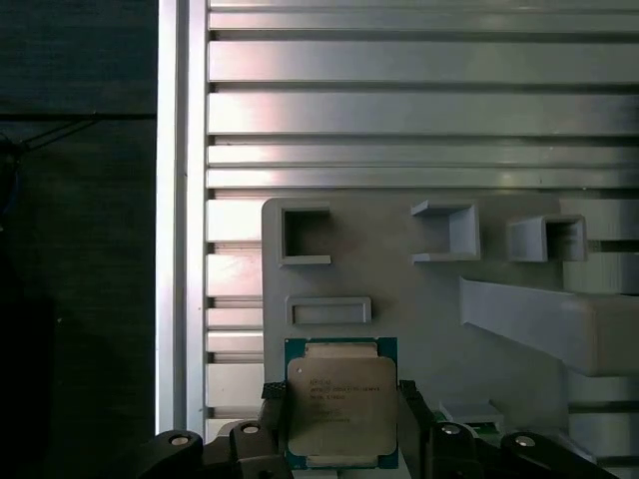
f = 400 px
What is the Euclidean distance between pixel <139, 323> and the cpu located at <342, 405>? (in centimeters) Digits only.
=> 109.3
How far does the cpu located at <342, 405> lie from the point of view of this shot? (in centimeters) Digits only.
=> 15.2
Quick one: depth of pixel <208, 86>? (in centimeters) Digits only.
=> 29.6
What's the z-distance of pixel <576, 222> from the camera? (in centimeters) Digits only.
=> 25.0
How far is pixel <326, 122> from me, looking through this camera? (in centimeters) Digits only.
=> 29.4
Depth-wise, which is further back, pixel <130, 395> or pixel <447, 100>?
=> pixel <130, 395>
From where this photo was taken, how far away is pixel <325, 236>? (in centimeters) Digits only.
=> 28.4
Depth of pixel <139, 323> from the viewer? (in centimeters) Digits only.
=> 110.5
